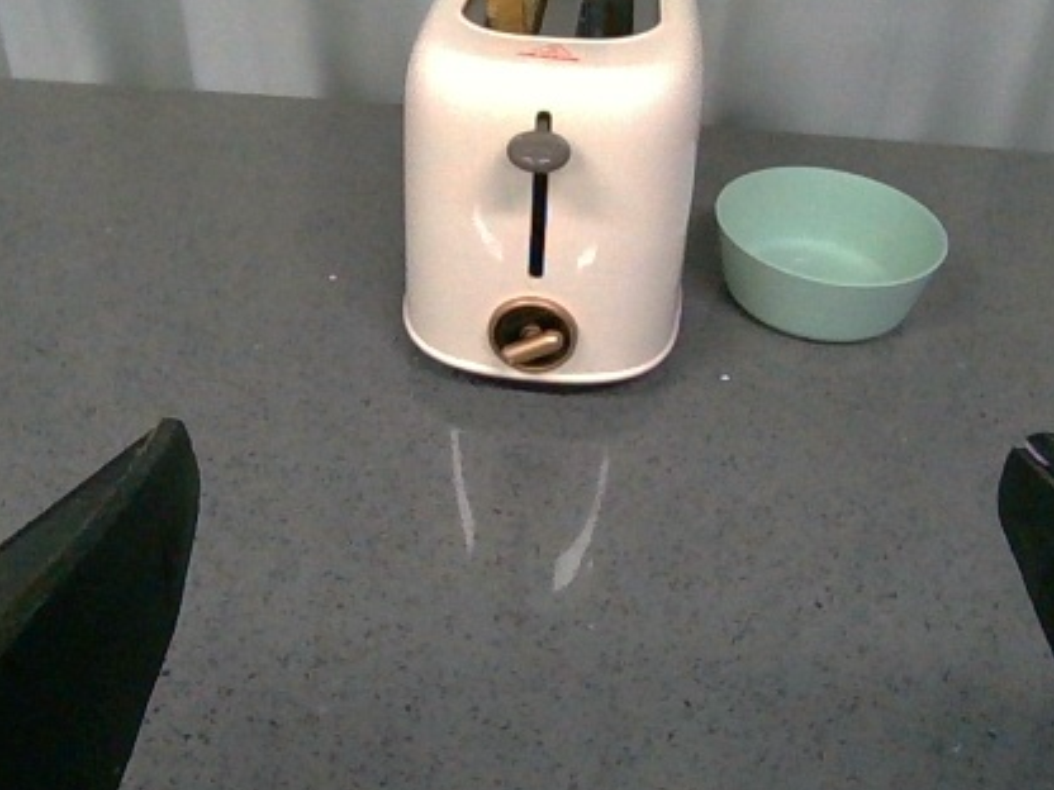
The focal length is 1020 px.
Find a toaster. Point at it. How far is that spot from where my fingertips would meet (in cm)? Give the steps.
Where the fingertips would meet: at (589, 463), depth ≈ 10.2 cm
Toaster: at (556, 135), depth ≈ 38.9 cm
Ahead = object depth − fingertip depth = 38.9 − 10.2 = 28.7 cm
Right of the fingertips ≈ 1.2 cm
Down from the fingertips ≈ -6.5 cm
Total distance = √(ahead² + right² + down²) = √(28.7² + 1.2² + (-6.5)²) = 29.5 cm
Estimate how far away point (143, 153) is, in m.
0.689
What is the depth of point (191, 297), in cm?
54.1
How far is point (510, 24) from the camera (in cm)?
45.1
